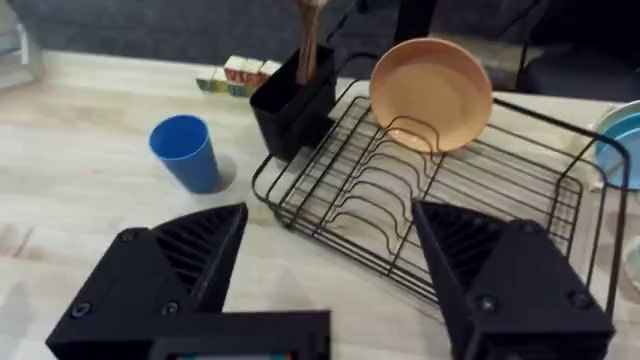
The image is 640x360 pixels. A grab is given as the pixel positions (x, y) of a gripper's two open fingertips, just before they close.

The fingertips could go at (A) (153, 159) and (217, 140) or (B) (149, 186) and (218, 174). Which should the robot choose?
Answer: A

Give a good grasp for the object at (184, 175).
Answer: [[153, 164], [217, 137]]

